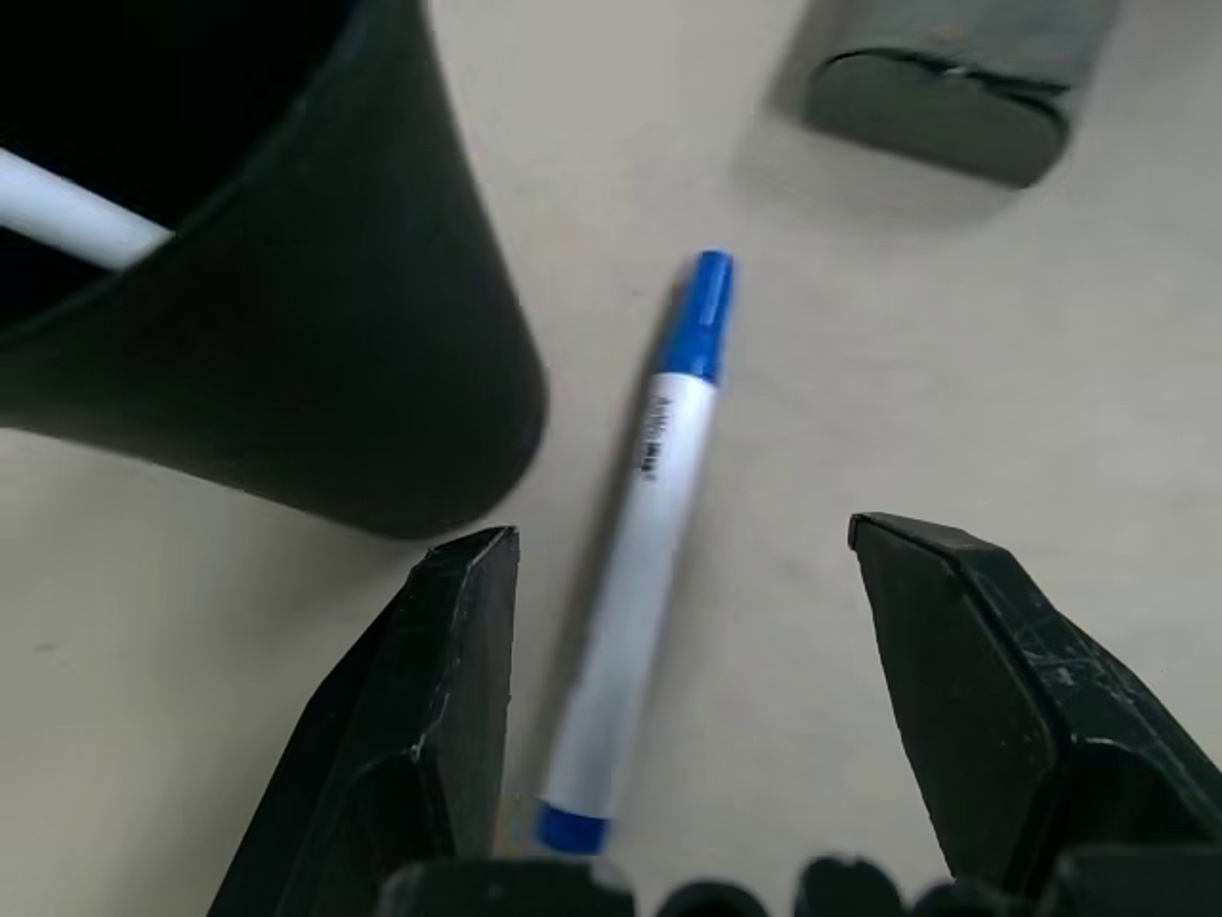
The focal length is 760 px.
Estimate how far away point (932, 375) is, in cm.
16.2
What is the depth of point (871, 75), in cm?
16.8
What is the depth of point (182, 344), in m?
0.070
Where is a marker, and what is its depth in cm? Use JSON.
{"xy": [592, 755], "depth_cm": 13.5}
